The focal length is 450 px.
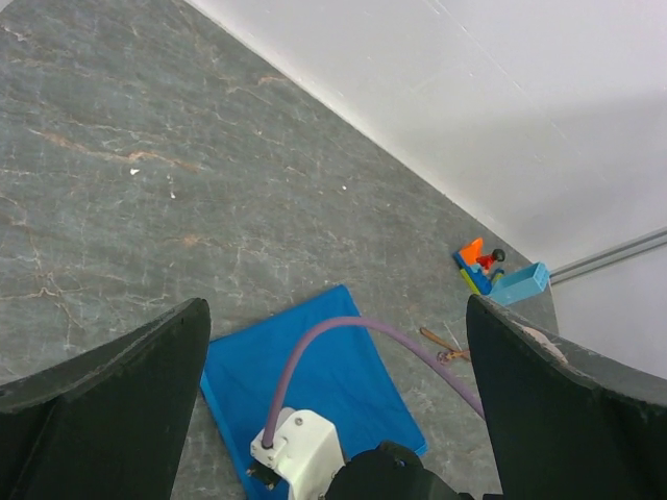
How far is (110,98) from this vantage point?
51.7cm

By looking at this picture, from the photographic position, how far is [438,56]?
71.3cm

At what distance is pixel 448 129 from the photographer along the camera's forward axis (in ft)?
2.694

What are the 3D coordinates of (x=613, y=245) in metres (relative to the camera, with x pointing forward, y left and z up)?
(1.011, -0.640, 0.011)

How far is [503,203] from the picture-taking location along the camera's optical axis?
0.952m

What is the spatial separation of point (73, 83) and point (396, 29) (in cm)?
45.5

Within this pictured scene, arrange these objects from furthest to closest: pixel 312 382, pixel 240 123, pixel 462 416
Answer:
1. pixel 462 416
2. pixel 240 123
3. pixel 312 382

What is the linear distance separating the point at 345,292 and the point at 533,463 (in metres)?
0.514

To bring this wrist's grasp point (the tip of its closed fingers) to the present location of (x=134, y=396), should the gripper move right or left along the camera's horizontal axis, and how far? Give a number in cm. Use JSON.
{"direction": "left", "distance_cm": 4.3}

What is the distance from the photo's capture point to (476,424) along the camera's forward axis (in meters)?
0.695

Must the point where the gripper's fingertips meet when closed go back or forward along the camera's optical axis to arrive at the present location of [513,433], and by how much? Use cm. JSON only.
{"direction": "back", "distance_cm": 4.0}

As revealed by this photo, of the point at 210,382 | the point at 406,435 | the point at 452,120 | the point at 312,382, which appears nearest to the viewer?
the point at 210,382

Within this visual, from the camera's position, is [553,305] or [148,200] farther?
[553,305]

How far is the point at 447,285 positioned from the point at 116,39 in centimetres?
61.7

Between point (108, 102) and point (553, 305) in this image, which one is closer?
point (108, 102)

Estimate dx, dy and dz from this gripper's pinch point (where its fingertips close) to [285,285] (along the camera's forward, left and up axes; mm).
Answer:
(418, 61, -26)

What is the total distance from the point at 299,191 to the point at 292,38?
26.2 cm

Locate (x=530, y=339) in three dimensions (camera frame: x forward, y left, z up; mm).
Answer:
(103, -46, -21)

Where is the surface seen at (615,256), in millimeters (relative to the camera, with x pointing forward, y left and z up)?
(1006, -642, -15)

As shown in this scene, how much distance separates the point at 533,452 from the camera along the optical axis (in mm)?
98

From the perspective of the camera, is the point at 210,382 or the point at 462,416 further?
the point at 462,416

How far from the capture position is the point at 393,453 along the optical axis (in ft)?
0.920

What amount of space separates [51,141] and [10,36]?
4.98 inches

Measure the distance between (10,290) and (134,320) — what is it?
103 mm

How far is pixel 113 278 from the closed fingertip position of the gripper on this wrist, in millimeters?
360

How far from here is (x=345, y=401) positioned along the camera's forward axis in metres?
0.551

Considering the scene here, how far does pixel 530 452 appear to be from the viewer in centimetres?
9.8
